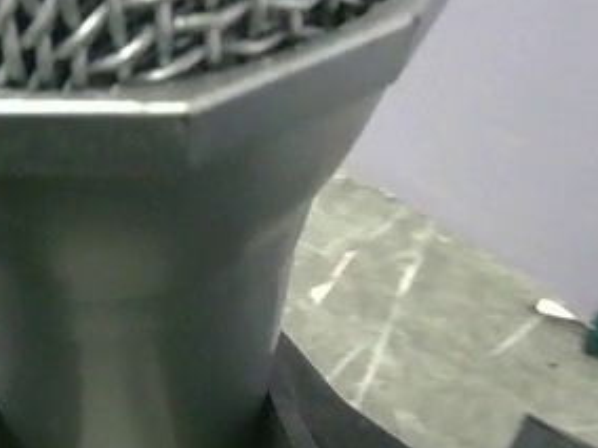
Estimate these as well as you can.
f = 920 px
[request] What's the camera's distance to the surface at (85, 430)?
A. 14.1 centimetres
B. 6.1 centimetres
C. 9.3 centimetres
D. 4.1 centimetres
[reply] C
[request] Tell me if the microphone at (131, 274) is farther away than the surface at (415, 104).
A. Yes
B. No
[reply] B
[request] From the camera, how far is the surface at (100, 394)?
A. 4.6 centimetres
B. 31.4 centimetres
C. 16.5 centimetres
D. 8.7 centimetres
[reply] D
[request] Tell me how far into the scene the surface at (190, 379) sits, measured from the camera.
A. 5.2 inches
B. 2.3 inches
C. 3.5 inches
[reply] C
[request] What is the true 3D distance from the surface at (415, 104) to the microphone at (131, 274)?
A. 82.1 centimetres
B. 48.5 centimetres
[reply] B
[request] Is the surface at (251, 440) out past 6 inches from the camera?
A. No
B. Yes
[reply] A
